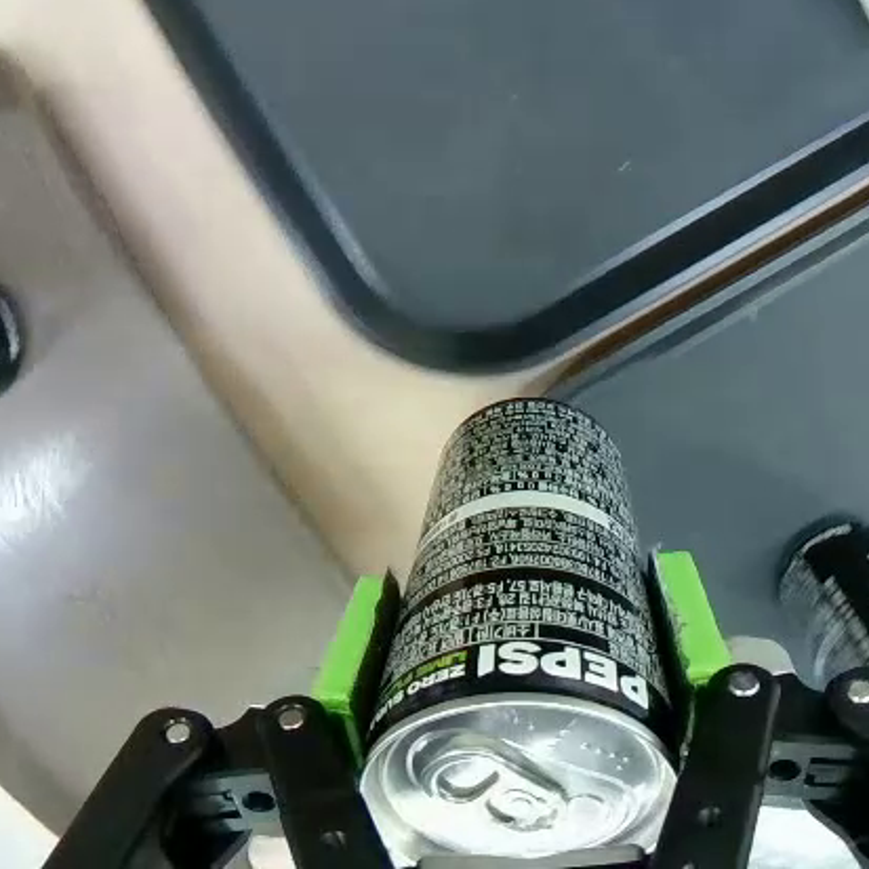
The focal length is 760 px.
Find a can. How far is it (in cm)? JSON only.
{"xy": [522, 726], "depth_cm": 10.2}
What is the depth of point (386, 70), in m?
0.24
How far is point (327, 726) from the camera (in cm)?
10.4
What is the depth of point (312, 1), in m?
0.23
